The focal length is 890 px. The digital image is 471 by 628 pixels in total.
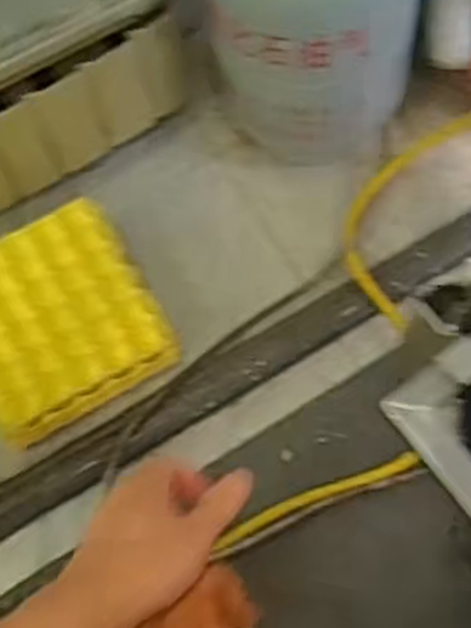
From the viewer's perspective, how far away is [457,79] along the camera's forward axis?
1.557 metres

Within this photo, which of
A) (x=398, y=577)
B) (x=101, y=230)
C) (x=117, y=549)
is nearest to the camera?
(x=117, y=549)

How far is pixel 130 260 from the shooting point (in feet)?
4.678

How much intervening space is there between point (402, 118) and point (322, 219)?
0.284 meters

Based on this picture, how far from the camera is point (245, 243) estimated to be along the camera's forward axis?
1502 mm

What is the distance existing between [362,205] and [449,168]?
17.9cm

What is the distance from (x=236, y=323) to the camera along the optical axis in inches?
56.65

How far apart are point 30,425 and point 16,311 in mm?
177

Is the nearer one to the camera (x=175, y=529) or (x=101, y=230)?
(x=175, y=529)

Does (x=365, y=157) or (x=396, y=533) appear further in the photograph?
(x=365, y=157)

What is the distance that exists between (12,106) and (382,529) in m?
0.806

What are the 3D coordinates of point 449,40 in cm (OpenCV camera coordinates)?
(34.1, -43.5, 138.0)

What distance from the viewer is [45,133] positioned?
1.347m

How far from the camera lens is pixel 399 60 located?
1.363 meters

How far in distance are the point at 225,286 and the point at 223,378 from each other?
164 mm

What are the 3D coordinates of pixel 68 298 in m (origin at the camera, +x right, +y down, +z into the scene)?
(-0.257, -0.025, 1.376)

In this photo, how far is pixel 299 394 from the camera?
1.394 m

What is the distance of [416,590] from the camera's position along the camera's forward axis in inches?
48.37

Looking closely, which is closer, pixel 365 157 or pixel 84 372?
pixel 84 372

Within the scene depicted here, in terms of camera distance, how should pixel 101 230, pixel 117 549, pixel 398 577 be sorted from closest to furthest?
pixel 117 549 < pixel 398 577 < pixel 101 230

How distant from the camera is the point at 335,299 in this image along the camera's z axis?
144.9 centimetres

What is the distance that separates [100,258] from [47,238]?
0.091m

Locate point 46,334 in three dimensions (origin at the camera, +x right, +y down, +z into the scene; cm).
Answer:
(-28.6, 3.0, 135.9)
